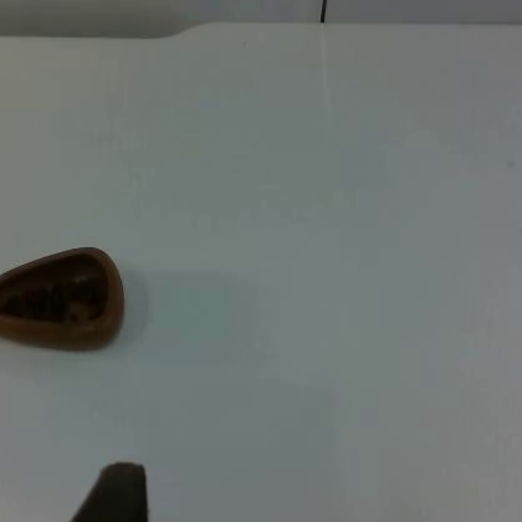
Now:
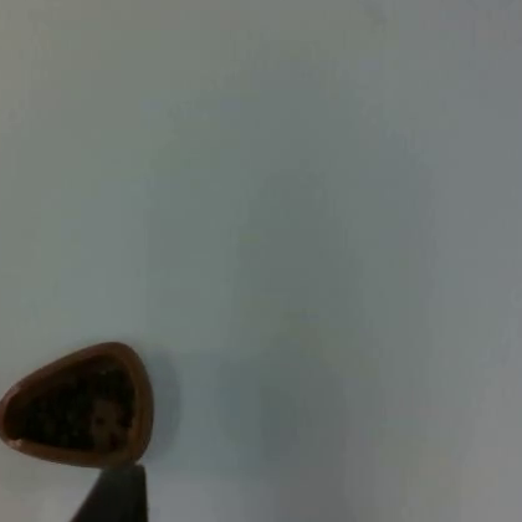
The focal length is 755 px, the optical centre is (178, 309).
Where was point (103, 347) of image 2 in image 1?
[82, 249]
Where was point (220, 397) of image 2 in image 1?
[186, 303]
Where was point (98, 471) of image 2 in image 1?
[66, 355]
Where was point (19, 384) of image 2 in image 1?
[1, 276]
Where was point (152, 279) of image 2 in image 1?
[127, 222]
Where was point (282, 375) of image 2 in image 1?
[243, 289]
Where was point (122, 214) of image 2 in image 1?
[103, 179]
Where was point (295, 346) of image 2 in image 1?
[254, 269]
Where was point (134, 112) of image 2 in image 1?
[118, 118]
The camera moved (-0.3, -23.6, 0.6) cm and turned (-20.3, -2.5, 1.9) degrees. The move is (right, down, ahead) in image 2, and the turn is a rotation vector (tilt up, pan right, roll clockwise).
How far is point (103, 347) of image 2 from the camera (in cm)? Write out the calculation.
In image 1: (82, 249)
Lens distortion: small
Corrected for the turn = (82, 249) rotated by (20.3, 2.5, -1.9) degrees = (101, -36)
Disparity in y = -36 - 347 = -383 px
Pixels from centre = -36 - 309 = -345 px
Depth = (focal length * move down - pixels from centre * move ahead) / disparity = (755 * (-23.6) - (-345) * 0.6) / (-383) = (-17818 - (-207)) / (-383) = -17611 / (-383) = 46.0 cm
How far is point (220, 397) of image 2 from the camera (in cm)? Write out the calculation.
In image 1: (186, 303)
Lens distortion: small
Corrected for the turn = (186, 303) rotated by (20.3, 2.5, -1.9) degrees = (216, 22)
Disparity in y = 22 - 397 = -375 px
Pixels from centre = 22 - 309 = -287 px
Depth = (focal length * move down - pixels from centre * move ahead) / disparity = (755 * (-23.6) - (-287) * 0.6) / (-375) = (-17818 - (-172.2)) / (-375) = -17645.8 / (-375) = 47.1 cm
